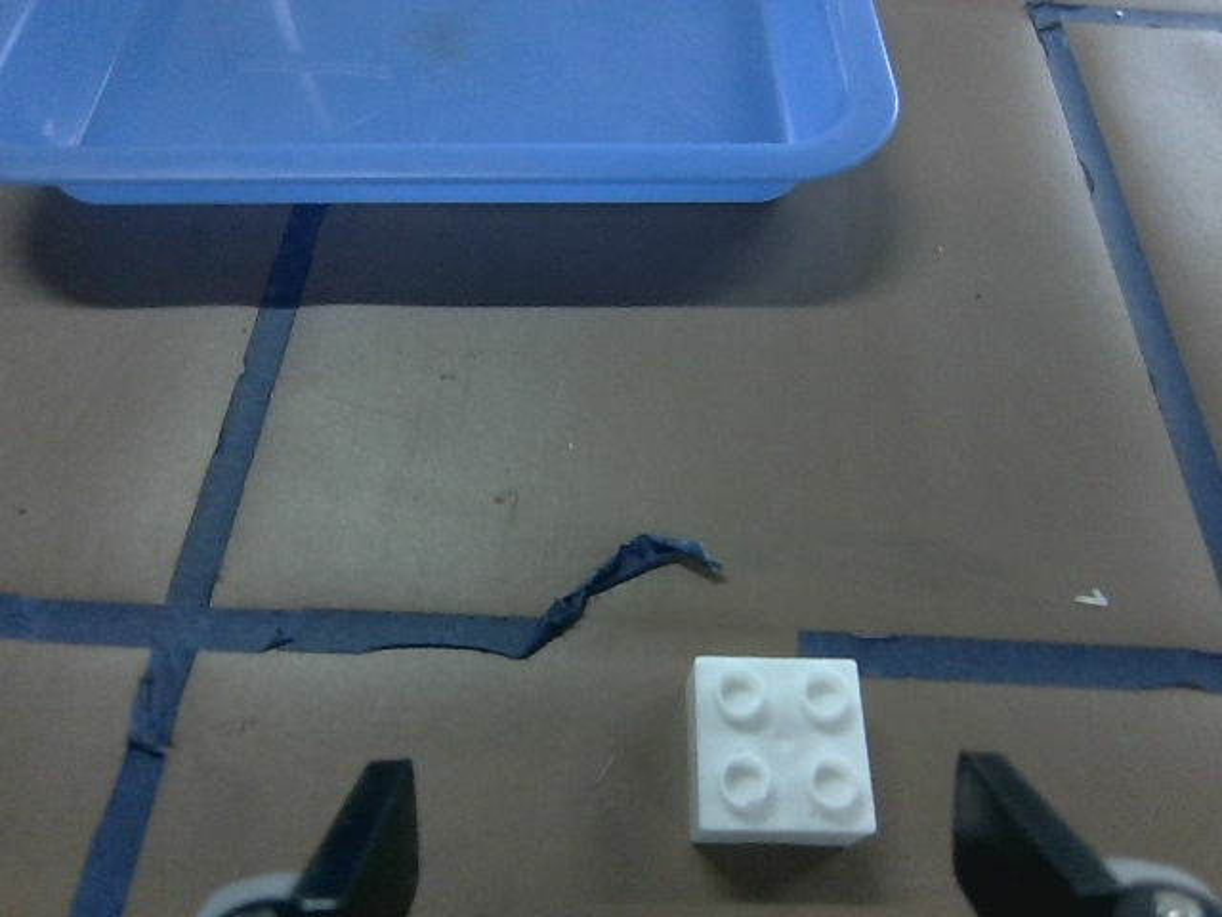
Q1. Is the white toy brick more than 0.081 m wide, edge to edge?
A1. No.

